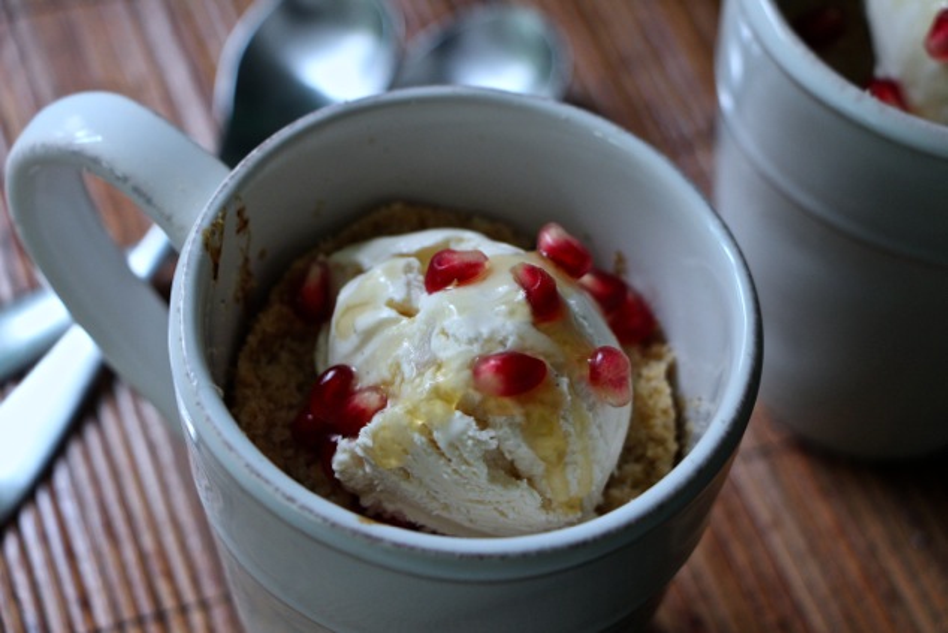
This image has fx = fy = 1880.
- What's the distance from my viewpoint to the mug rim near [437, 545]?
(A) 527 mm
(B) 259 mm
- (B) 259 mm
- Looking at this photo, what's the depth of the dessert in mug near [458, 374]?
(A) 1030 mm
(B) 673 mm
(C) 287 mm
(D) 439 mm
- (C) 287 mm
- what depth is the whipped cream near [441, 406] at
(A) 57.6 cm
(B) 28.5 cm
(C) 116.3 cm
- (B) 28.5 cm
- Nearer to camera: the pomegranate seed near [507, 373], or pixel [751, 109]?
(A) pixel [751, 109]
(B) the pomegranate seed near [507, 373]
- (B) the pomegranate seed near [507, 373]
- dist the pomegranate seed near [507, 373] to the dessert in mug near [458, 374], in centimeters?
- 0.8 cm
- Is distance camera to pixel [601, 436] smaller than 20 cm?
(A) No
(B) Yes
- (A) No
